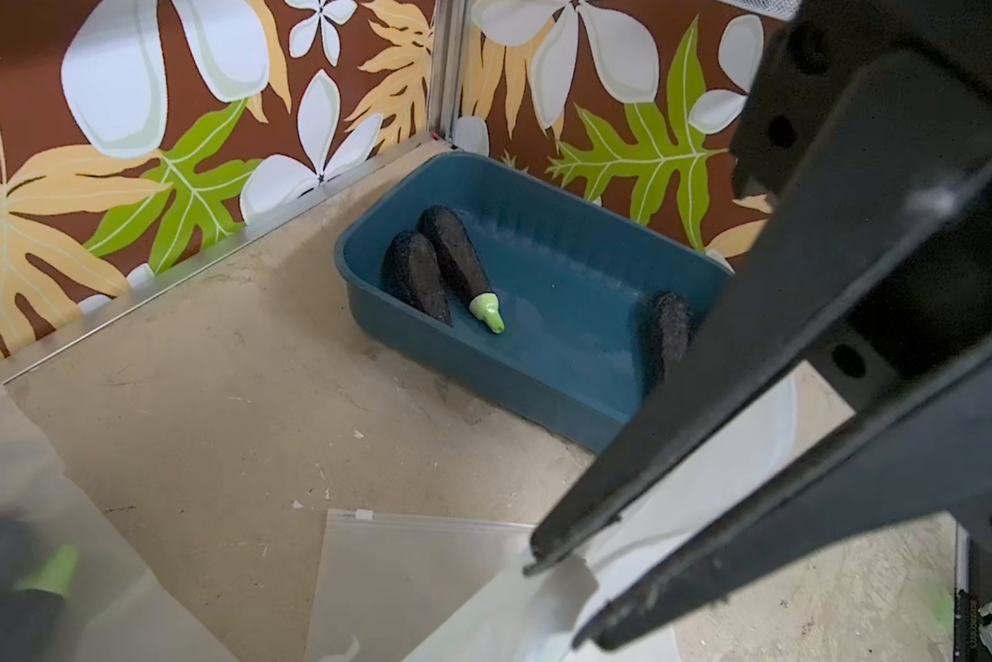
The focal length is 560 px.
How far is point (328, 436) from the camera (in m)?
0.442
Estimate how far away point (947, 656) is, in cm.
43.6
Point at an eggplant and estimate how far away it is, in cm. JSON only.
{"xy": [440, 223], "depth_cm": 56.9}
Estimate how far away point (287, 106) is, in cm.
57.7
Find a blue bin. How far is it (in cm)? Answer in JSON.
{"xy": [579, 268], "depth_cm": 61.9}
